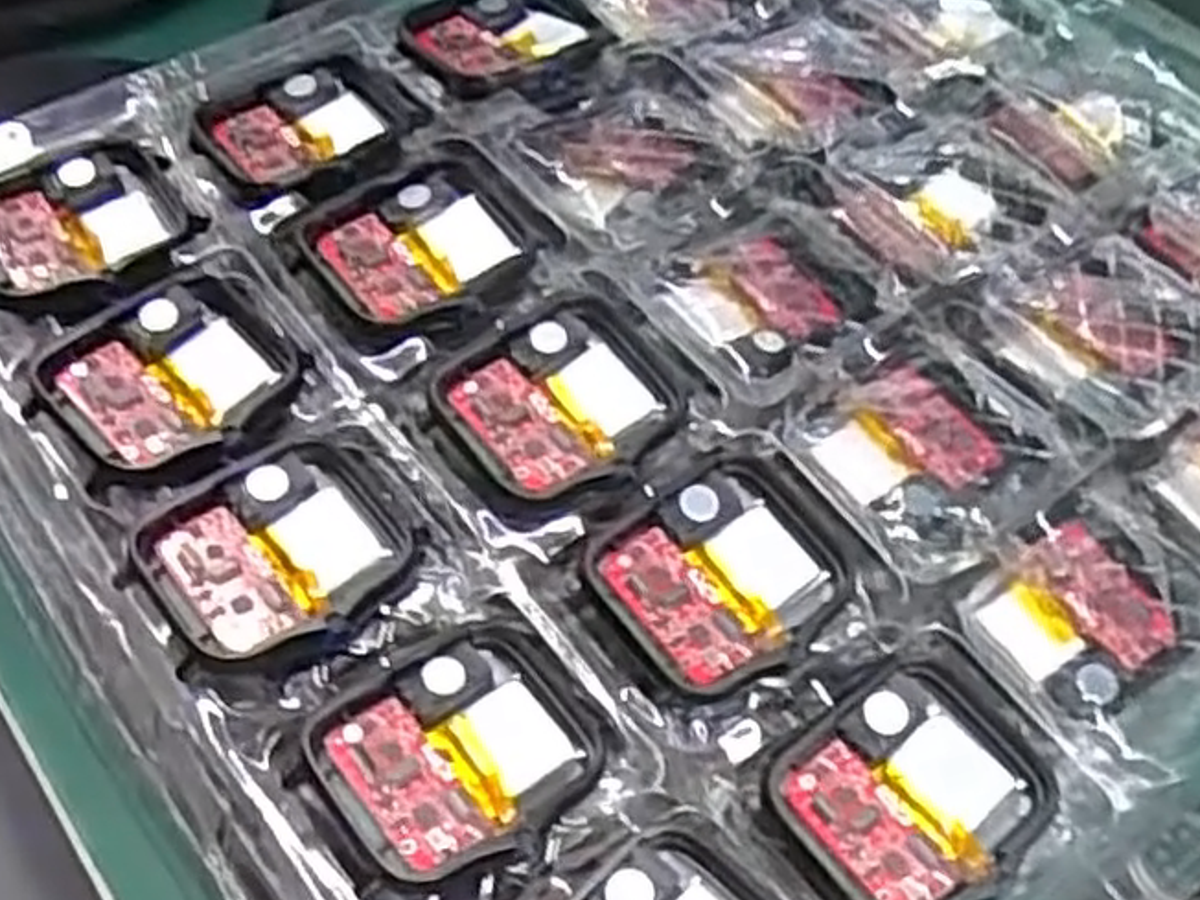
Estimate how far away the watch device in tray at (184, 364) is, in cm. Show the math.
Edges: (77, 444), (263, 319)
Physical size ≈ 4.3 cm
Size in the image = √((263 - 77)² + (444 - 319)²) = 224 px
Focal length ≈ 1220 px
Distance from the camera = focal length × physical size / size in the image = 1220 × 4.3 / 224 = 23.4 cm
